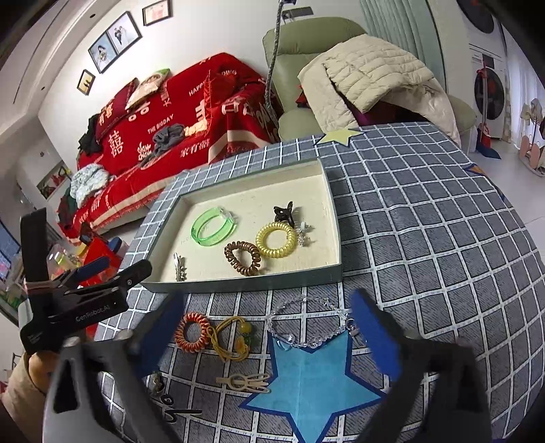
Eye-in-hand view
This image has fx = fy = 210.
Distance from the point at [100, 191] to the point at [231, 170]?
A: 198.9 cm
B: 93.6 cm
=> A
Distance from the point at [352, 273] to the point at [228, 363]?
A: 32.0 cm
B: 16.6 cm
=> B
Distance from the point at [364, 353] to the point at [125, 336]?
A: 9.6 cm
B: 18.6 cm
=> B
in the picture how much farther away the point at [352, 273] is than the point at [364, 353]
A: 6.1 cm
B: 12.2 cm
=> A
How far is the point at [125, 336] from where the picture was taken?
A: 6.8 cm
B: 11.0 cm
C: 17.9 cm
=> A
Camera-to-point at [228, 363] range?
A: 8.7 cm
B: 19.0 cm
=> B
